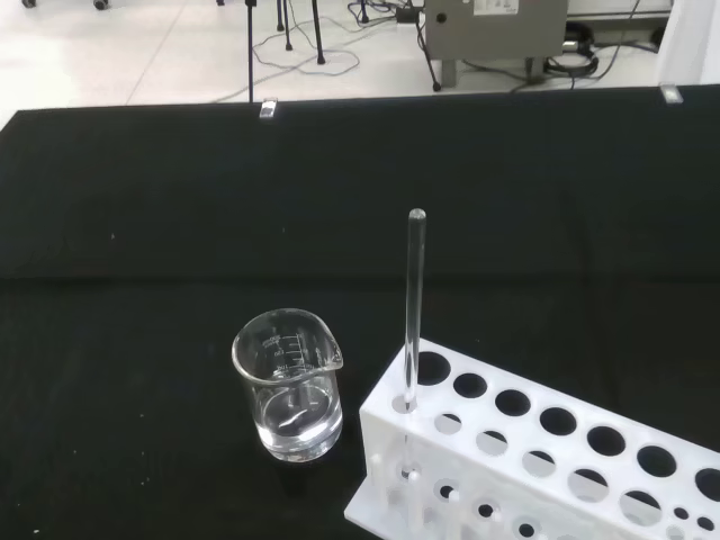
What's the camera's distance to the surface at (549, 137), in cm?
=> About 79.6 centimetres.
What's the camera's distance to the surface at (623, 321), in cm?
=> About 58.6 centimetres.
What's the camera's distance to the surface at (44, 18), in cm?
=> About 302.4 centimetres.
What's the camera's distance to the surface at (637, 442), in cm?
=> About 40.1 centimetres.
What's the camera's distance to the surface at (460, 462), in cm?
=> About 41.0 centimetres.
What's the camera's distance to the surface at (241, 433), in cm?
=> About 53.1 centimetres.
